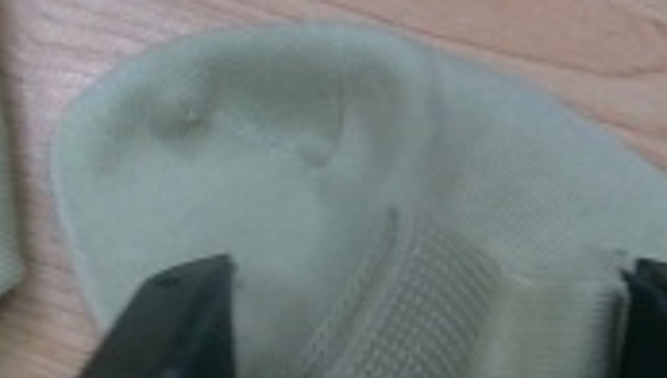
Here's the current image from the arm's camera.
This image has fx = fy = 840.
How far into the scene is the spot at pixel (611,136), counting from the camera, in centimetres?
12.6 cm

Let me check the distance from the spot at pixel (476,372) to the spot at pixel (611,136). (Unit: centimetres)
5.2 cm

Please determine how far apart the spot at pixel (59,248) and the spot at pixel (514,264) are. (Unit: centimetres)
5.5 cm

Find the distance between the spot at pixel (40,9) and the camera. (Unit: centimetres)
13.6 cm

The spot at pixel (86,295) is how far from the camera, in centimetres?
10.1 cm

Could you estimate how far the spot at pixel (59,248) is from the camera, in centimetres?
10.2 cm

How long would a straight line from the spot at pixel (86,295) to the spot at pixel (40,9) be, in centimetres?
5.6 cm

